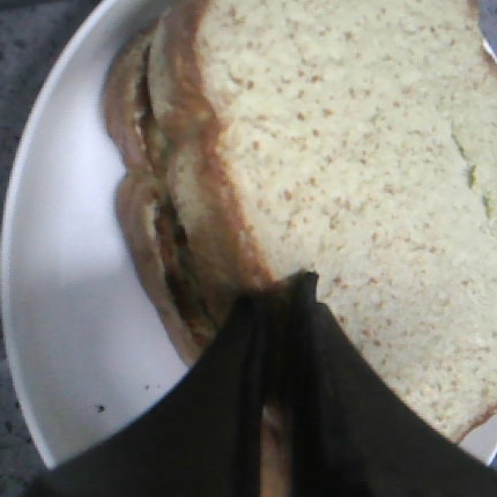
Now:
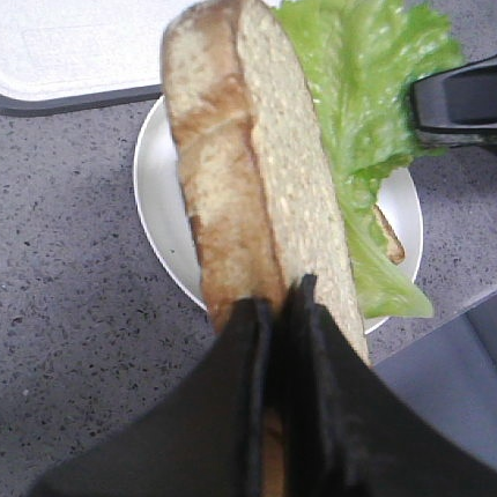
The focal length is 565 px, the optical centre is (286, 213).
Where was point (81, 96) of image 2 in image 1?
out of view
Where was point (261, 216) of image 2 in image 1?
moved
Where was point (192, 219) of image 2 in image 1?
moved
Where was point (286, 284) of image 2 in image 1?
moved
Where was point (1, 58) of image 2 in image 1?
out of view
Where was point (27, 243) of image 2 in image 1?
out of view
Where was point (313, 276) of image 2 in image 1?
moved
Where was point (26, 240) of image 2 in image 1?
out of view
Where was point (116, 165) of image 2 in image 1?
out of view
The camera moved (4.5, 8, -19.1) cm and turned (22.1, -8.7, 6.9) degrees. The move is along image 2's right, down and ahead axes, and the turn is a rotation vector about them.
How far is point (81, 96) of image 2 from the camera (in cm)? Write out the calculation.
Same point in image 1: out of view, so can't triangulate
Estimated depth: about 31.7 cm
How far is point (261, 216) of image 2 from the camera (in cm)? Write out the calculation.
Same point in image 1: it moved, so can't triangulate
Estimated depth: about 11.7 cm
